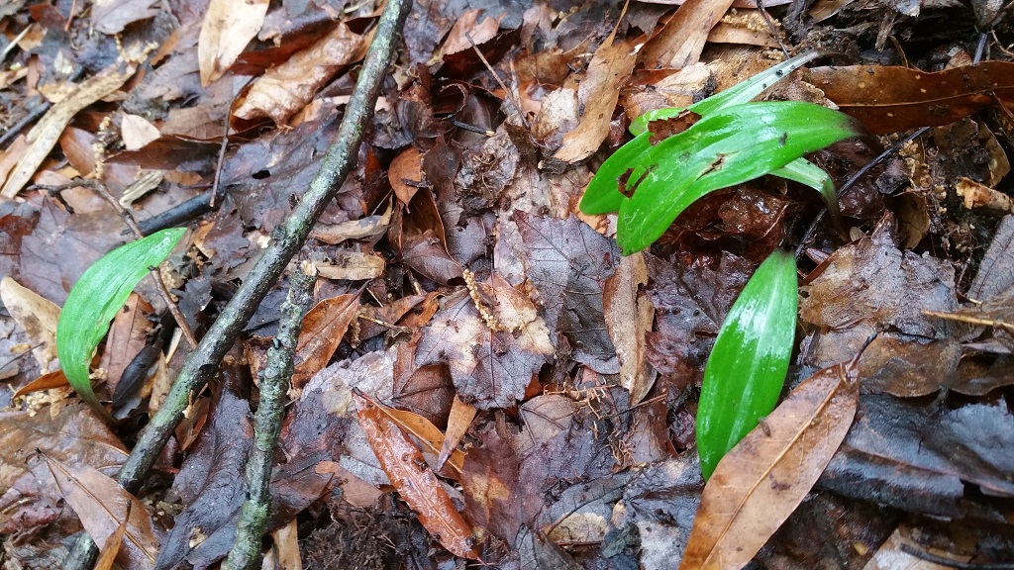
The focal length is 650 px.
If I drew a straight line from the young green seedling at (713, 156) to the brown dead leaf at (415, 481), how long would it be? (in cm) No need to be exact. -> Approx. 17 centimeters
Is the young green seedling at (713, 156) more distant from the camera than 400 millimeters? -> No
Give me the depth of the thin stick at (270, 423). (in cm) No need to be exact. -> Approx. 27 centimeters
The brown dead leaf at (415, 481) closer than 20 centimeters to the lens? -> No
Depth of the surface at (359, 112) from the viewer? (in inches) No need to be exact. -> Approx. 14 inches
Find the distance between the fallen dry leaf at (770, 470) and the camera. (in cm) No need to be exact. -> Approx. 21 centimeters
